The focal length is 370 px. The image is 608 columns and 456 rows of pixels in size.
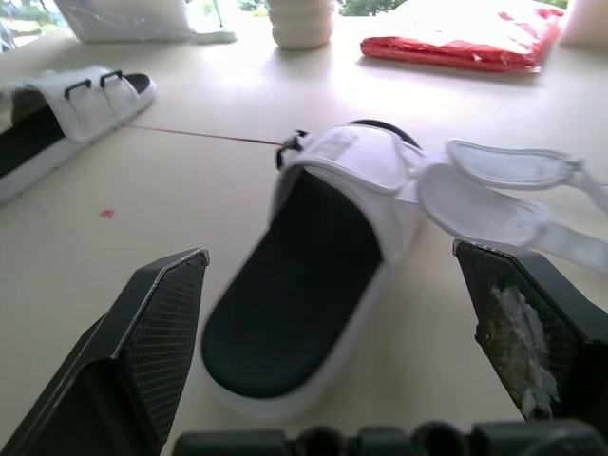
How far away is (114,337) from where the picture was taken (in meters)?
0.060

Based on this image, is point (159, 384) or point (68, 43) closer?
point (159, 384)

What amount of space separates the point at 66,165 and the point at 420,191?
0.317m

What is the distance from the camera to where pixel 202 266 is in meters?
0.104

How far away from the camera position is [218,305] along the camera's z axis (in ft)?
0.580

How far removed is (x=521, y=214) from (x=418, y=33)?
313 mm

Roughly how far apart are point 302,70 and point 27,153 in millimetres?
292

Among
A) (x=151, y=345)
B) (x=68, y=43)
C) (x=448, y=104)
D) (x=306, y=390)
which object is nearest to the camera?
(x=151, y=345)

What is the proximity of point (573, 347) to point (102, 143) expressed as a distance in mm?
392

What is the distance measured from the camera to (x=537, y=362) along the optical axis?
0.220 feet

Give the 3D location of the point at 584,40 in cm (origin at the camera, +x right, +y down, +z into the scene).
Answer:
(30.6, -21.1, 40.7)

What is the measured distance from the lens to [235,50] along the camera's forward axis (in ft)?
1.595

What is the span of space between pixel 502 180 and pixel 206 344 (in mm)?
150

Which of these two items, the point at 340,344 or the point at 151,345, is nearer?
the point at 151,345

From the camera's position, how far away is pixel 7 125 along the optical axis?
1.241 feet

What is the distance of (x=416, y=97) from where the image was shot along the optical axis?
359 millimetres

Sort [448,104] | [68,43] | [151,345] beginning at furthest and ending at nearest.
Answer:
[68,43] → [448,104] → [151,345]

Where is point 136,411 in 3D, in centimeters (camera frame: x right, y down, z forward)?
(-2.9, 3.1, 6.2)

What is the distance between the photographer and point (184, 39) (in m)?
0.555

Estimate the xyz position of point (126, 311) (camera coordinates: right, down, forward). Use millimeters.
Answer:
(-32, 14, 66)

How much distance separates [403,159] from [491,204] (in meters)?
0.047

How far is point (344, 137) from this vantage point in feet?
0.611

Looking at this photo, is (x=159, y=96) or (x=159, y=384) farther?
(x=159, y=96)
